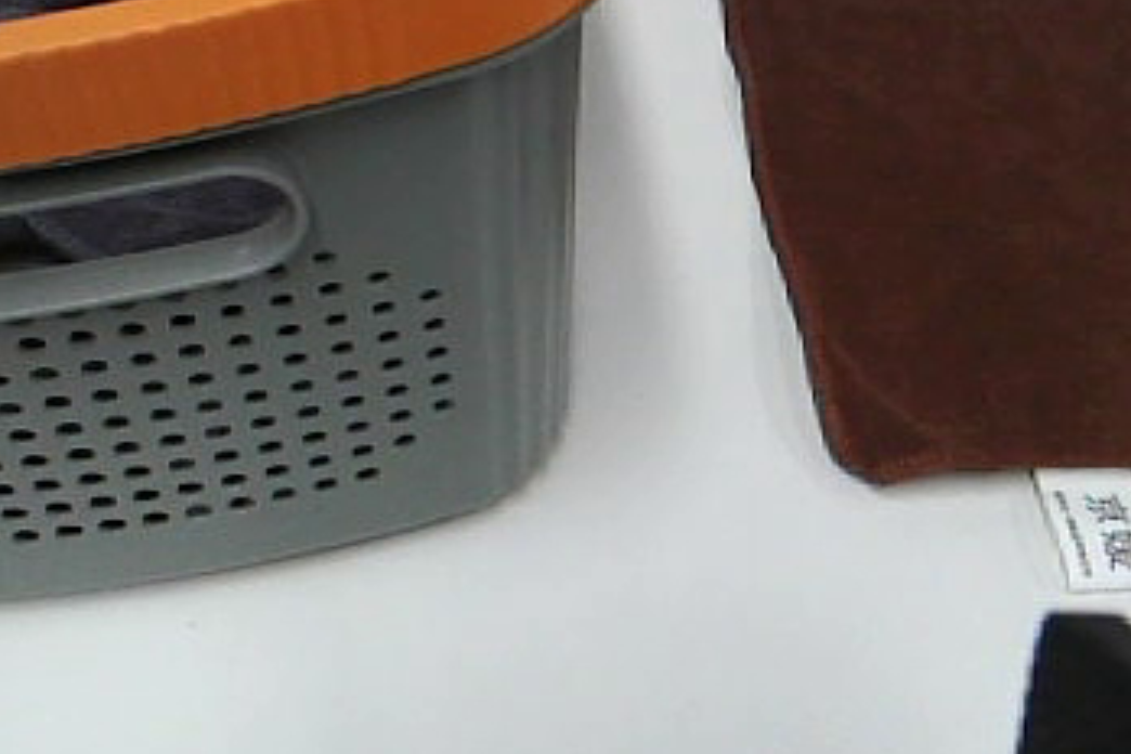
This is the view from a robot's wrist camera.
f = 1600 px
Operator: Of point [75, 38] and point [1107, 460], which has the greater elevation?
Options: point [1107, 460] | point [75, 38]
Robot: point [75, 38]
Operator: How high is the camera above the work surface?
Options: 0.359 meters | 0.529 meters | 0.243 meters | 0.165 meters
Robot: 0.359 meters
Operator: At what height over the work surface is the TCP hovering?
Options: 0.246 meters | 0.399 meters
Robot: 0.246 meters
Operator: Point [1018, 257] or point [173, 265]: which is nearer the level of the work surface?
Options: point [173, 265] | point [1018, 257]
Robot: point [1018, 257]
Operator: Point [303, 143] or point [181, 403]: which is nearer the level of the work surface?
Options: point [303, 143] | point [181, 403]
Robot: point [181, 403]
